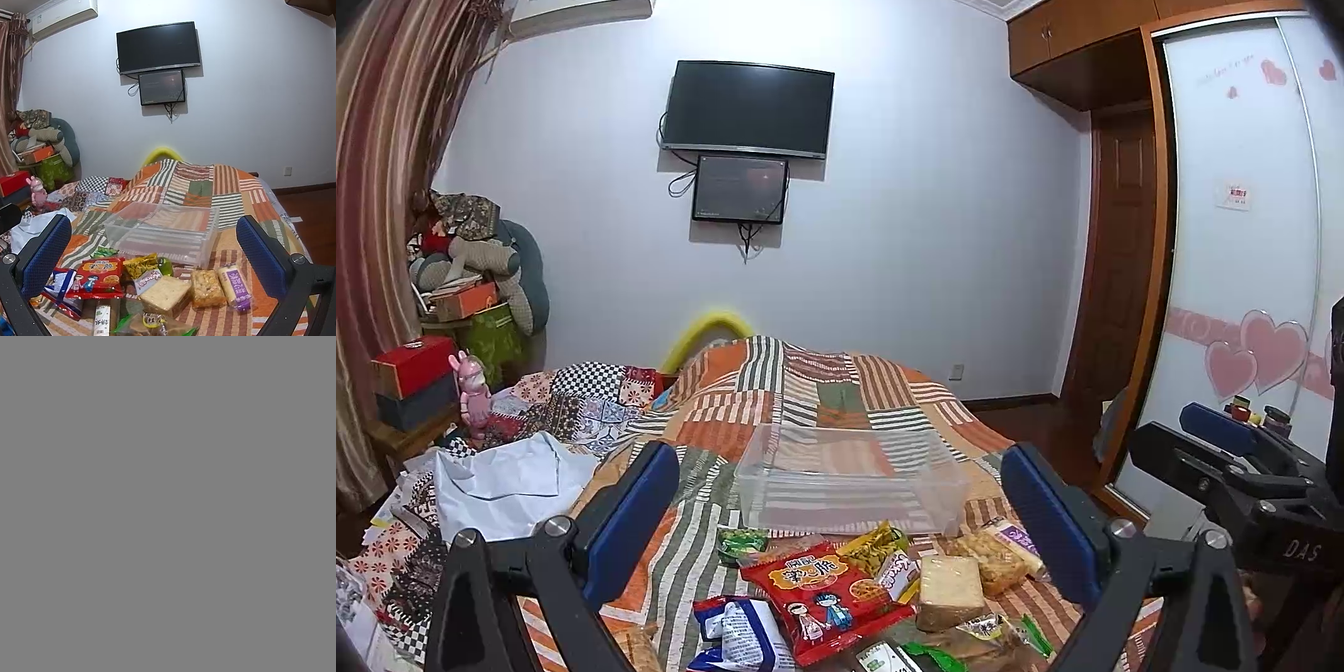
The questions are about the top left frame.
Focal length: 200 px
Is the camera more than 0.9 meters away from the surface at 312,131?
Yes.
